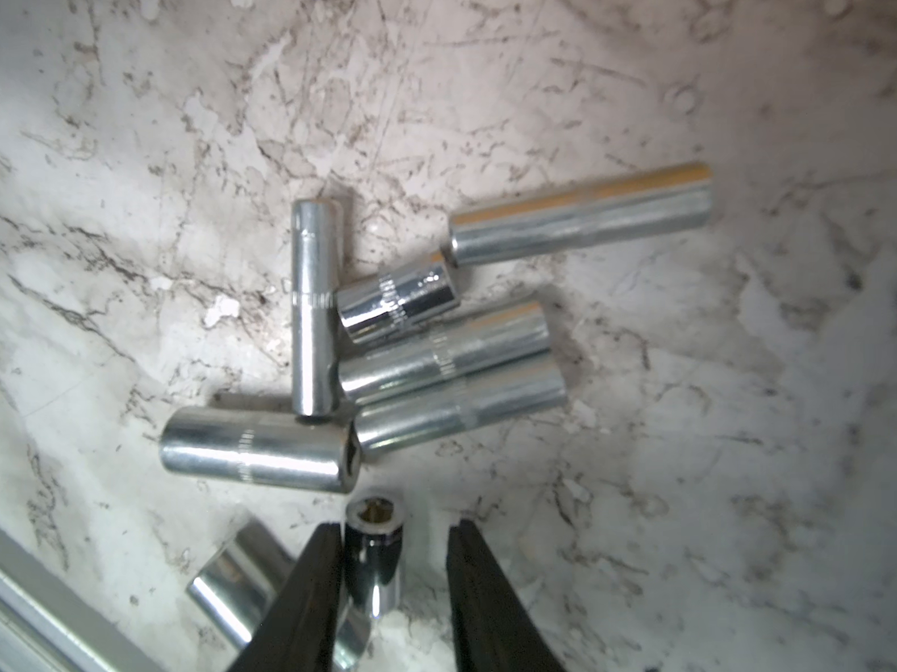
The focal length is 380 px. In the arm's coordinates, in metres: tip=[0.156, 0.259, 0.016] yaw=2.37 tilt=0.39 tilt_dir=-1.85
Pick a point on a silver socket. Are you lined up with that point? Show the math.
Silver socket: pixel (505, 334)
Going straight down, the gripper lands at: (398, 549)
Error right in the image ≈ 0.023 m
Error up in the image ≈ 0.051 m
Image right, in the arm's axes = (cos(yaw), sin(yaw)) = (cos(2.37), sin(2.37)) = (-0.717, 0.697)
Image up, in the arm's axes = (-sin(yaw), cos(yaw)) = (-0.697, -0.717)
Move = error right * image right + error up * image up = 0.023 * (-0.717, 0.697) + 0.051 * (-0.697, -0.717) = (-0.052, -0.021) m
Goal = tip + move = (0.156, 0.259) + (-0.052, -0.021) = (0.104, 0.238) m
Length of the move = sqrt((-0.052)^2 + (-0.021)^2) = 0.056 m
Lined up (within 0.02 m)? 0.056 >= 0.02, so no
